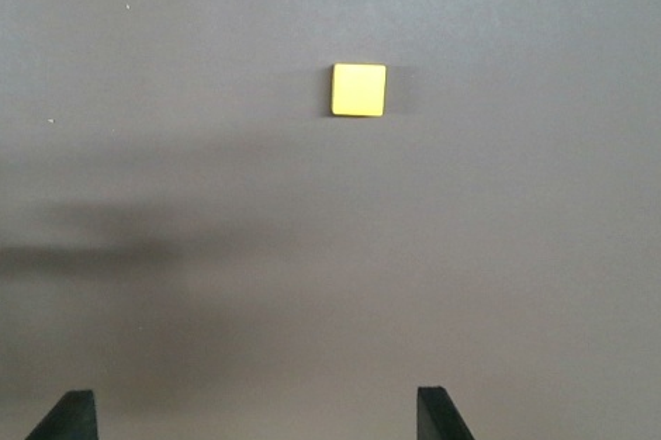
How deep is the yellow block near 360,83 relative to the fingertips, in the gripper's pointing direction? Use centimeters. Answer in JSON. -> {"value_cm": 39.8}
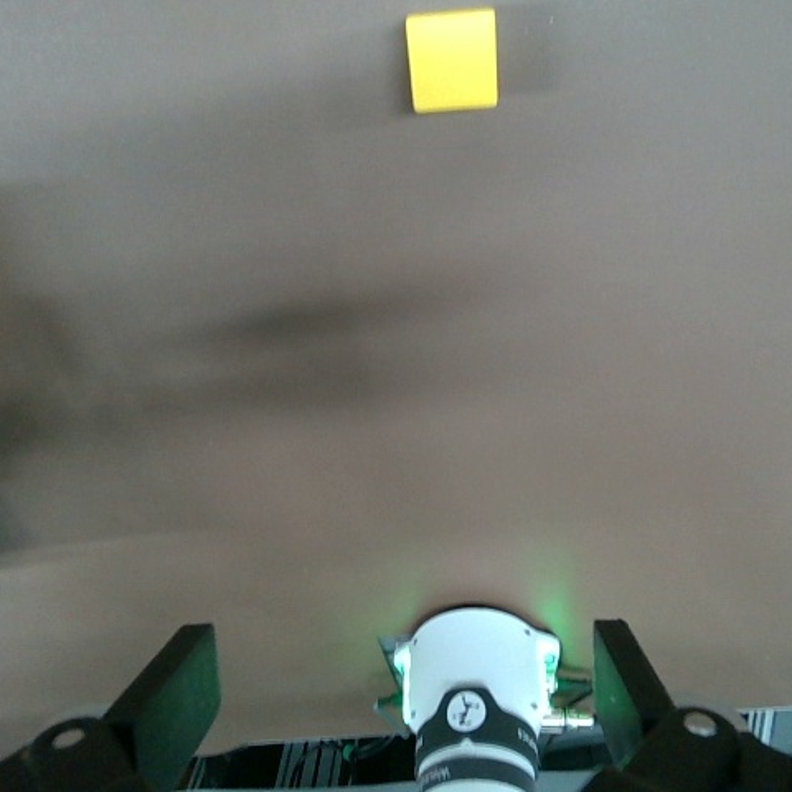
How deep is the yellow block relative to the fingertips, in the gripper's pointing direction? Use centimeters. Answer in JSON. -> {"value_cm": 22.8}
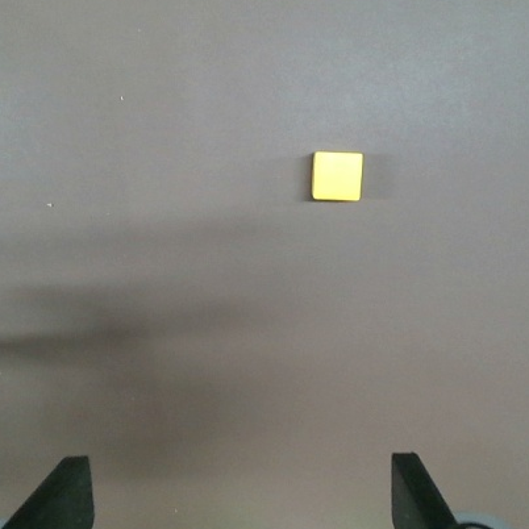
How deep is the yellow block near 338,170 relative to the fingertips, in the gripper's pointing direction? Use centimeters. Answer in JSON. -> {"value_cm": 39.9}
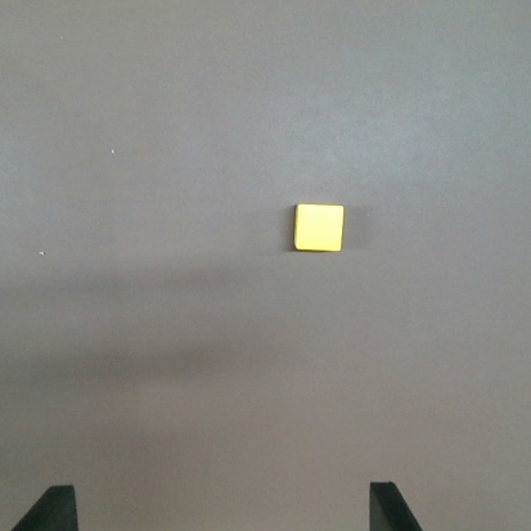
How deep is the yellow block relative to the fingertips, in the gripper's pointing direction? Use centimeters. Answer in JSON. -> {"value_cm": 40.7}
